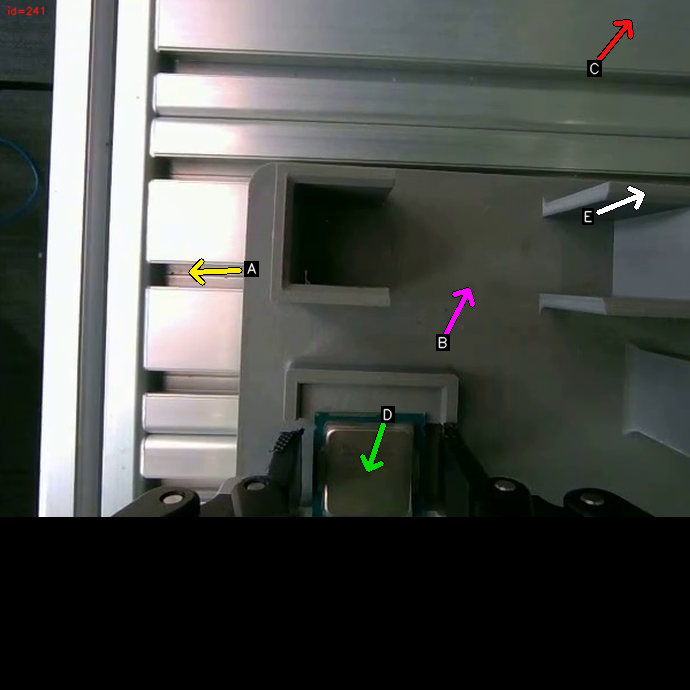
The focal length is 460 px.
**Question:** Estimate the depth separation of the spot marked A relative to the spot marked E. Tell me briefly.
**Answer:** It's 4.3 cm deeper.

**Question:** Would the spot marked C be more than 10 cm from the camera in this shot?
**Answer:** yes

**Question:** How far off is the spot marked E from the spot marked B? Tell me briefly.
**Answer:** I'd say 6.2 cm.

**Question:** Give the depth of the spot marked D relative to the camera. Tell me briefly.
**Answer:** It's about 14.8 cm away.

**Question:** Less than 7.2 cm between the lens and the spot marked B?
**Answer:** no

